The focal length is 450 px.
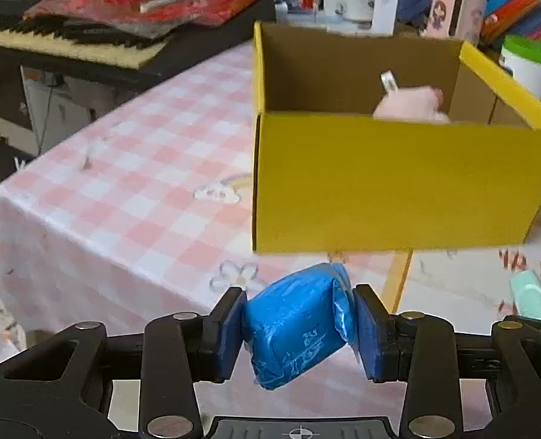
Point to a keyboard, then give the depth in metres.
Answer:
(62,33), 0.696 metres

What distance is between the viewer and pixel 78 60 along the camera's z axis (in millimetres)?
640

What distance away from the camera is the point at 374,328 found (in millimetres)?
105

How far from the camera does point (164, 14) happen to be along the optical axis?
64.7 cm

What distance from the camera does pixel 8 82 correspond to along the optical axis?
5.236ft

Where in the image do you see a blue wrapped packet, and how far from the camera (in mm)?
(295,329), 127 mm

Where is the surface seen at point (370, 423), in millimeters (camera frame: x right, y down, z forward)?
(15, 32, 63)

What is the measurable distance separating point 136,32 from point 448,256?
1.724 ft

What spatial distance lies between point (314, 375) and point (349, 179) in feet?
0.435

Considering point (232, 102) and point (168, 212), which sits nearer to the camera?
point (168, 212)

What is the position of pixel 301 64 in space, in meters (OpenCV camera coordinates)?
(0.031, -0.163, 0.450)

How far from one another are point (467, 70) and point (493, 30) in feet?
1.104

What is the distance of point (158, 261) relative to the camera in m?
0.327

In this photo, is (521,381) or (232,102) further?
(232,102)

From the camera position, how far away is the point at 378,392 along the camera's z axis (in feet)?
0.865

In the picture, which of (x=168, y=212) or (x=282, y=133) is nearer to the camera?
(x=282, y=133)

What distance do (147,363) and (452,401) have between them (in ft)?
0.187

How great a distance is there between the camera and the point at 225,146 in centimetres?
45.4

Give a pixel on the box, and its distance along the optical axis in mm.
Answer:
(397, 183), 299 mm

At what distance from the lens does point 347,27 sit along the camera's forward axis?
0.838 meters
